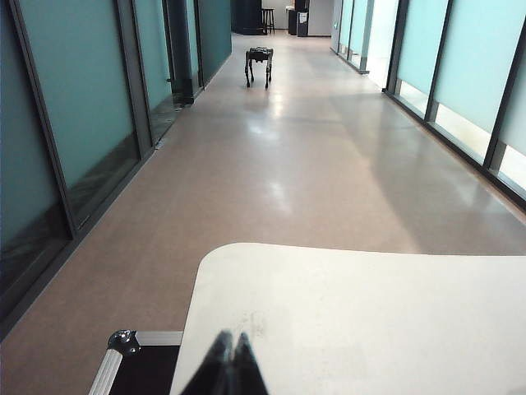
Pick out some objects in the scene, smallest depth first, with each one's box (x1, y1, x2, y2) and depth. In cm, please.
- black case: [89, 330, 182, 395], 51.6 cm
- black stool: [245, 47, 274, 89], 418.4 cm
- black trash bin: [297, 12, 308, 37], 643.2 cm
- black trash bin: [288, 10, 298, 35], 648.2 cm
- black stool: [262, 8, 275, 35], 653.9 cm

